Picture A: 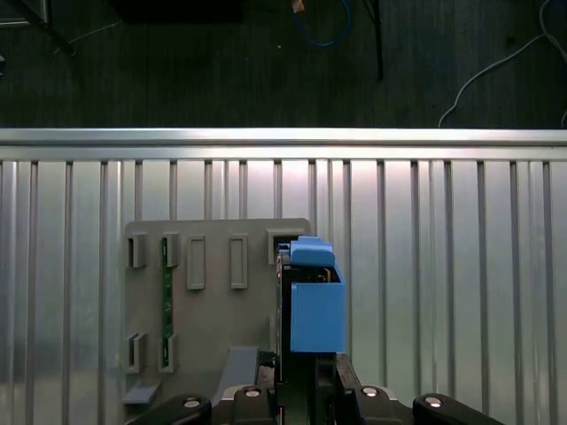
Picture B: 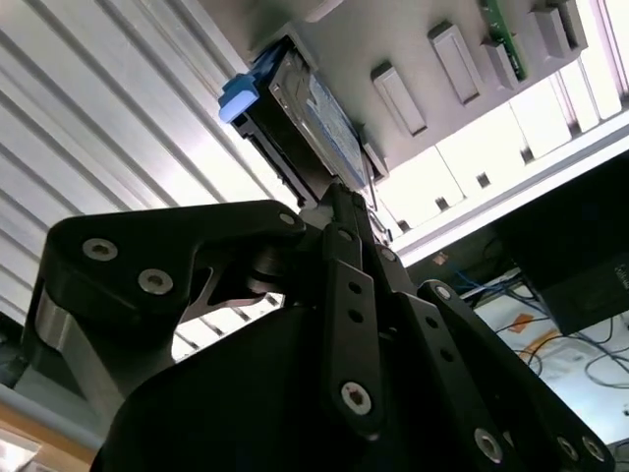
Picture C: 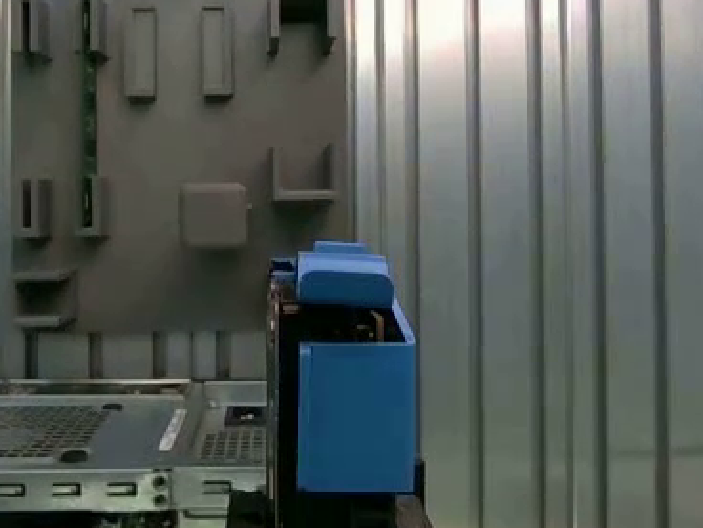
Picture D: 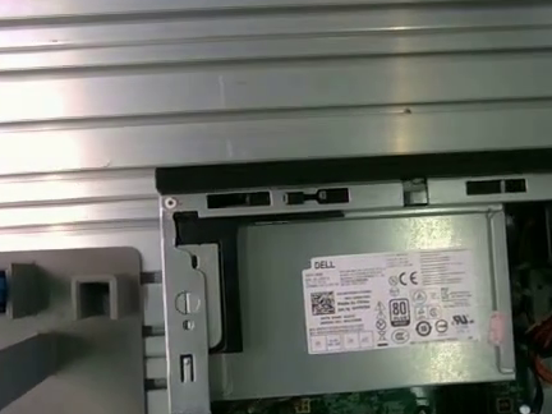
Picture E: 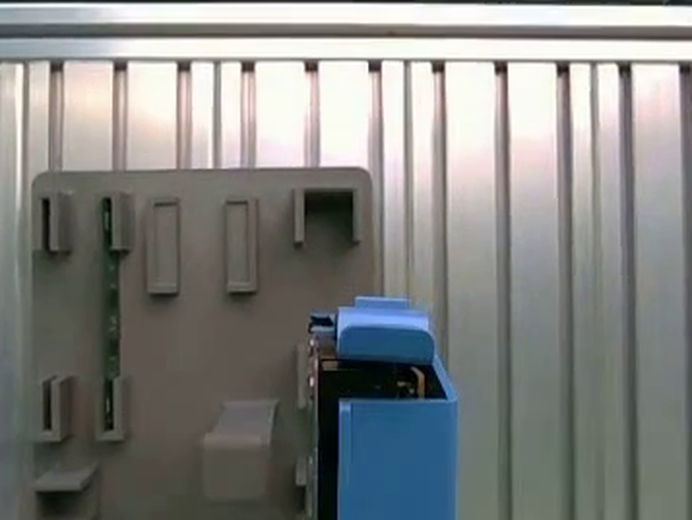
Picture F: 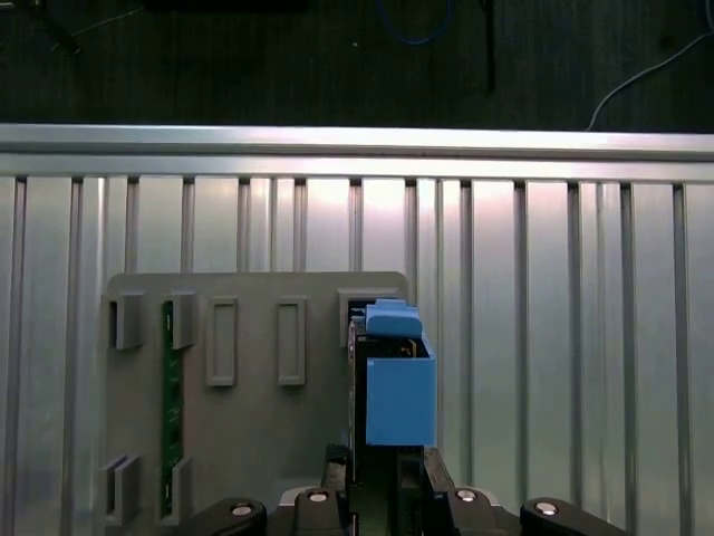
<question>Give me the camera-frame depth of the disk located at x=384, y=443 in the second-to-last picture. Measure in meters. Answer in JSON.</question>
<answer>{"result_m": 0.12}</answer>
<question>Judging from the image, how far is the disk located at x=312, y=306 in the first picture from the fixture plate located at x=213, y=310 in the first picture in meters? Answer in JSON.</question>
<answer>{"result_m": 0.29}</answer>
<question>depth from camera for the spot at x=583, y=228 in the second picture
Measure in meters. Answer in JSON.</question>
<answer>{"result_m": 1.05}</answer>
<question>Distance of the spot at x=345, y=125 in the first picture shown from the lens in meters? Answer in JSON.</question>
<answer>{"result_m": 1.24}</answer>
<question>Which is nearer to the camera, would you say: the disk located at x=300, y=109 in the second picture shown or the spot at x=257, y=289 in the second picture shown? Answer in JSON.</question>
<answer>{"result": "spot at x=257, y=289 in the second picture shown"}</answer>
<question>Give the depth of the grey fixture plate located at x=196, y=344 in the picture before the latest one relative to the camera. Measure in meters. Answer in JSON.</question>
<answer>{"result_m": 0.46}</answer>
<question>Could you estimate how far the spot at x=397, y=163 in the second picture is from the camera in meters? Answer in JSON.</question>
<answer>{"result_m": 0.32}</answer>
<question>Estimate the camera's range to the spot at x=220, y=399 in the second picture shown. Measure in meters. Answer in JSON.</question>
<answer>{"result_m": 0.06}</answer>
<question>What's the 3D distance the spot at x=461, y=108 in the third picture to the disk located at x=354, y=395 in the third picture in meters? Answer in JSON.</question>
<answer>{"result_m": 0.38}</answer>
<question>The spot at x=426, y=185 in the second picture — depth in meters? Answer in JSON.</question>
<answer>{"result_m": 0.34}</answer>
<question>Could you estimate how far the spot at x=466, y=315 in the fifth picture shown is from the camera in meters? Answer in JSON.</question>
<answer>{"result_m": 0.48}</answer>
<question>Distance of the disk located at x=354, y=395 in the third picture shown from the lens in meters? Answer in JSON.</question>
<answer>{"result_m": 0.13}</answer>
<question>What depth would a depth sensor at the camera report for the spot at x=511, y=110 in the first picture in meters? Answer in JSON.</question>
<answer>{"result_m": 1.27}</answer>
